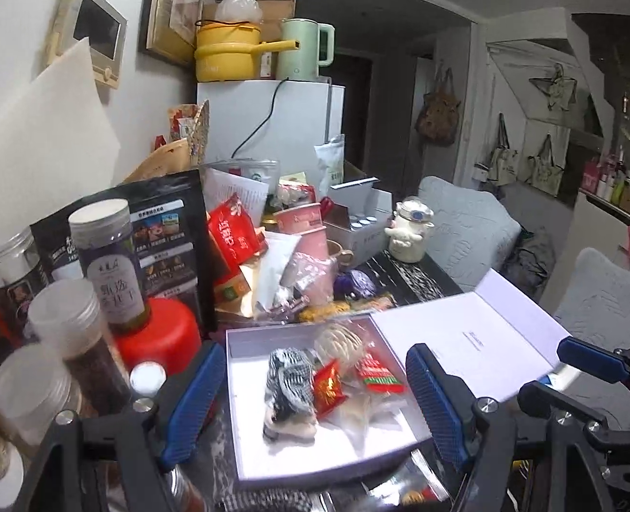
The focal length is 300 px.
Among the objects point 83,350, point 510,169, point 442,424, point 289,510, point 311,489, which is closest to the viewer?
point 442,424

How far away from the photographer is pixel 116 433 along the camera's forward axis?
58 mm

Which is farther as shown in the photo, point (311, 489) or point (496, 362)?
point (496, 362)

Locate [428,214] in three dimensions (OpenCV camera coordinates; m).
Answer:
(0.279, -0.102, 0.684)

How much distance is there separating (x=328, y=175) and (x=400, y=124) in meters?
2.854

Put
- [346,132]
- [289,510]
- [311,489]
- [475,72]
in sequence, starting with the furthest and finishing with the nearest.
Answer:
1. [346,132]
2. [475,72]
3. [311,489]
4. [289,510]

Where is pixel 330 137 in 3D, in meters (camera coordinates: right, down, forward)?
(0.056, -0.425, 0.994)

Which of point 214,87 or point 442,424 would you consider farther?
point 214,87

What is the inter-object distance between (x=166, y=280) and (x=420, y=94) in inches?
124.90

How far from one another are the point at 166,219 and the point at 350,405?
0.312m

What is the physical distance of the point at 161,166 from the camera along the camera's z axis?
0.322 meters

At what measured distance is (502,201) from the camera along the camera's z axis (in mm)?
1955

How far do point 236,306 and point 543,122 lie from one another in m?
2.679

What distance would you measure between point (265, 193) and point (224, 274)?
22.3 centimetres

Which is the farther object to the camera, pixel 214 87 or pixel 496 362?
pixel 214 87

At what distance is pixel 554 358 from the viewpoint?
1.030ft

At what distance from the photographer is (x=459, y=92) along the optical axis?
1.753 metres

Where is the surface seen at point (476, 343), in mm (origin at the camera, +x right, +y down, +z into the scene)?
(241, 127, 377)

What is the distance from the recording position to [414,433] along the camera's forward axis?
314mm

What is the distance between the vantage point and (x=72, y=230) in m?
0.180

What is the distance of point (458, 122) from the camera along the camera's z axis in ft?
5.975

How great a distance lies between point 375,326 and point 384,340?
0.034m

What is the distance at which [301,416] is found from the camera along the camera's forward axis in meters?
0.308
